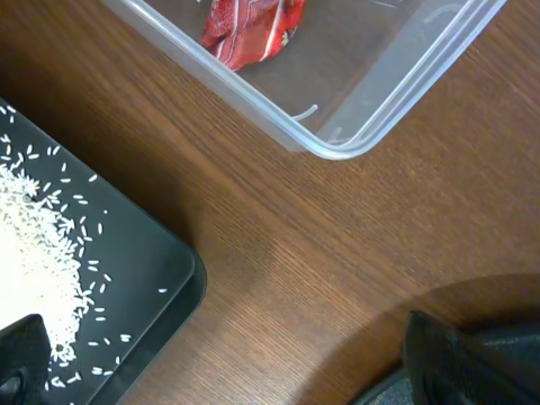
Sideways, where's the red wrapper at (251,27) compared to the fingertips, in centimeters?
right 1.4 cm
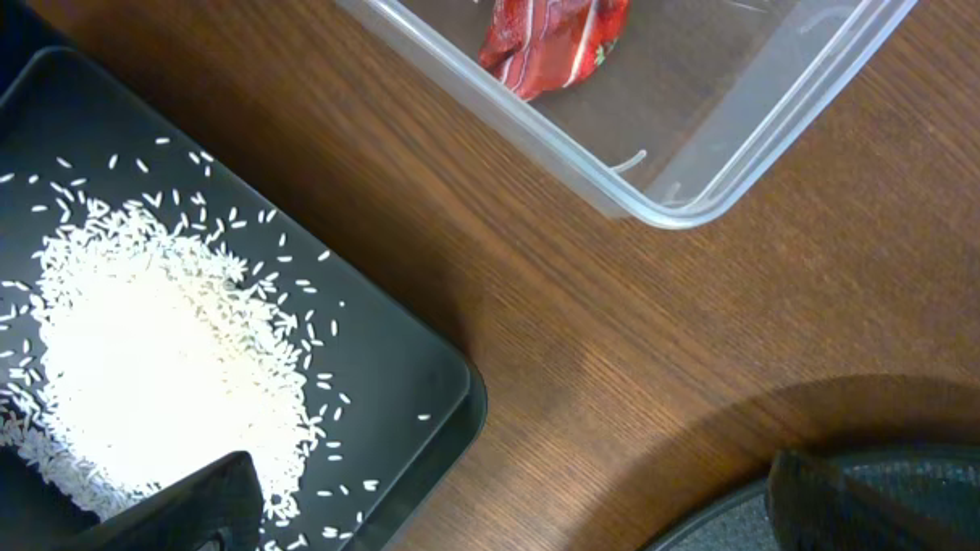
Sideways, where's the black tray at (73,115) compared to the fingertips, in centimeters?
left 20.2 cm
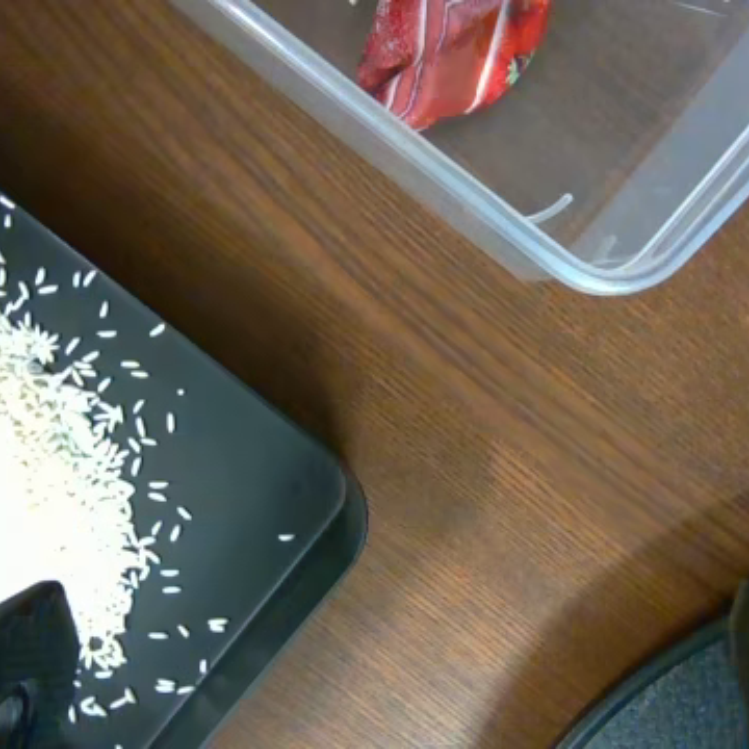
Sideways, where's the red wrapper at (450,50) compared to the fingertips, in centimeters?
right 1.4 cm
